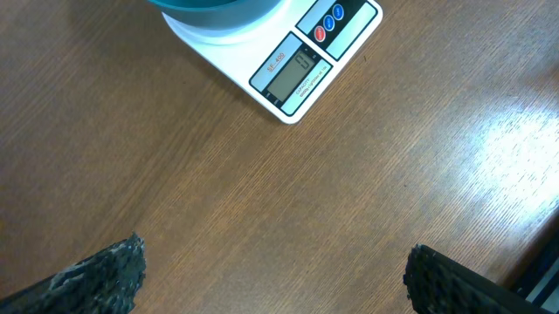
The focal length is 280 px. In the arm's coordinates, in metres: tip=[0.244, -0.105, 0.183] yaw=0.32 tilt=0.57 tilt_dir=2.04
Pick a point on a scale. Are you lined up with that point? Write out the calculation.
Scale: at (282, 55)
Spot straight below the gripper: (297, 210)
Gap right in the image ≈ -0.014 m
Gap up in the image ≈ 0.154 m
Image right, in the arm's axes = (cos(yaw), sin(yaw)) = (cos(0.32), sin(0.32)) = (0.949, 0.315)
Image up, in the arm's axes = (-sin(yaw), cos(yaw)) = (-0.315, 0.949)
Move = gap right × image right + gap up × image up = -0.014 × (0.949, 0.315) + 0.154 × (-0.315, 0.949) = (-0.062, 0.142) m
New position = tip + move = (0.244, -0.105) + (-0.062, 0.142) = (0.182, 0.037) m
Distance to move = √((-0.062)² + 0.142²) = 0.155 m
Lined up (within 0.02 m)? 0.155 ≥ 0.02, so no
